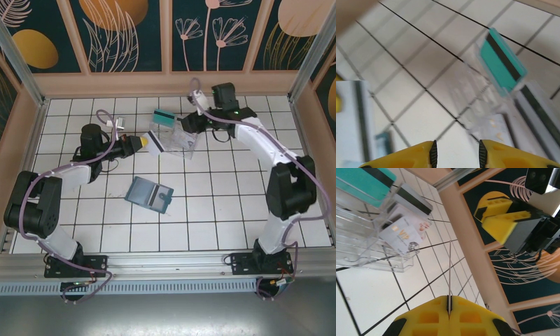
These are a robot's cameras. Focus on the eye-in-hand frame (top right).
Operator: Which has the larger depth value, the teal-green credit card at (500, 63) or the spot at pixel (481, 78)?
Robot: The spot at pixel (481, 78).
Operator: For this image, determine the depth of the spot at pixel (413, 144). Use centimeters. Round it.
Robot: 31 centimeters.
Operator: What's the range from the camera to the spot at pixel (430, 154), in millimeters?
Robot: 77 millimeters.
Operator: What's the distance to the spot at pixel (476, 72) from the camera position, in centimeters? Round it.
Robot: 34 centimeters.
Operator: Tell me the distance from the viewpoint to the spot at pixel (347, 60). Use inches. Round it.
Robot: 20 inches.
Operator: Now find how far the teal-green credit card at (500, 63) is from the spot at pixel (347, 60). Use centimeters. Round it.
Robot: 47 centimeters.
